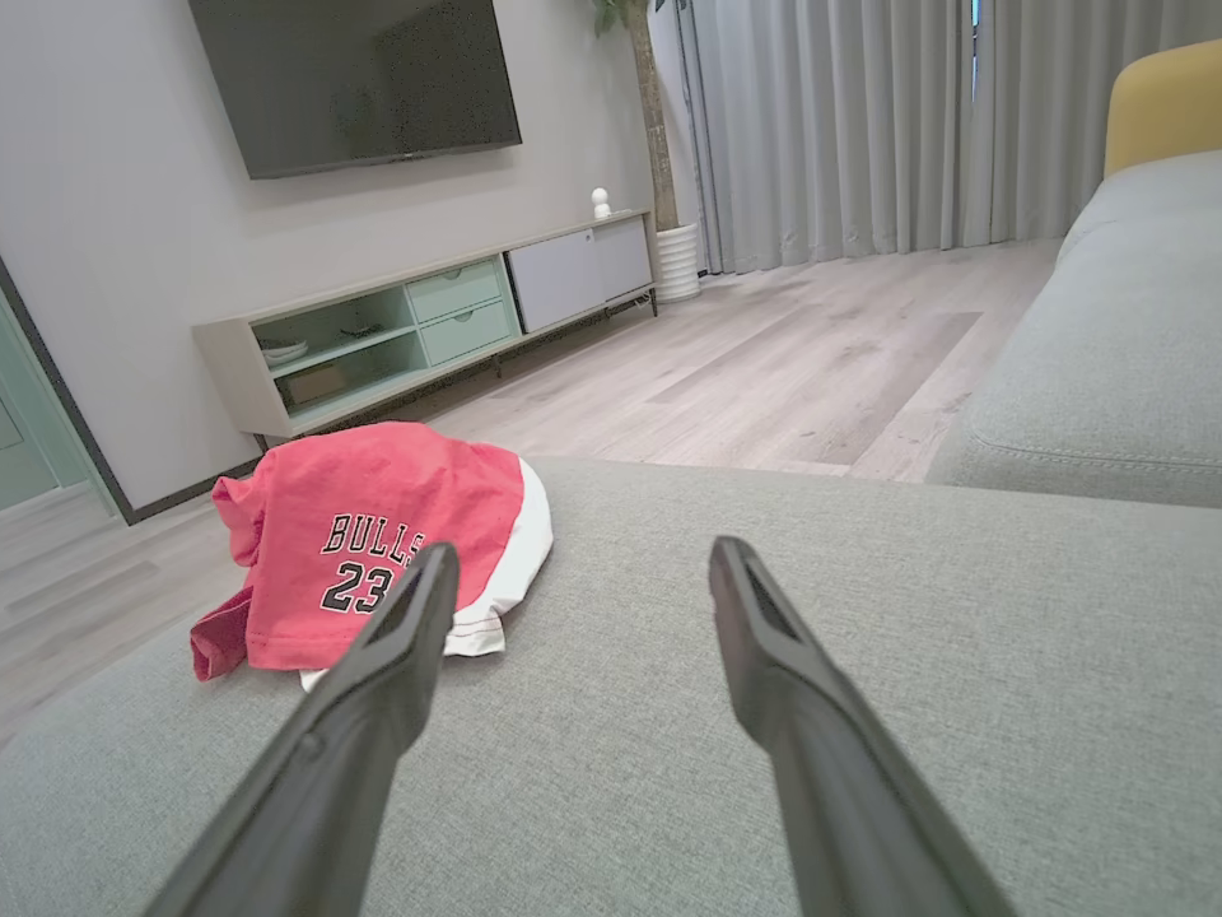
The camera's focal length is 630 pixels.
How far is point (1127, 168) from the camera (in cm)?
182.7
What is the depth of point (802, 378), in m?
1.78
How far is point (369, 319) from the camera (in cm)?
225.6
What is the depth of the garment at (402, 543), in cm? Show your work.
True size ≈ 18.1 cm
Edges: (249, 571), (549, 517)
Size in pixels = √((549 − 249)² + (571 − 517)²) = 305 px
Distance from the camera = focal length × true size / size in pixels = 630 × 18.1 / 305 = 37.4 cm
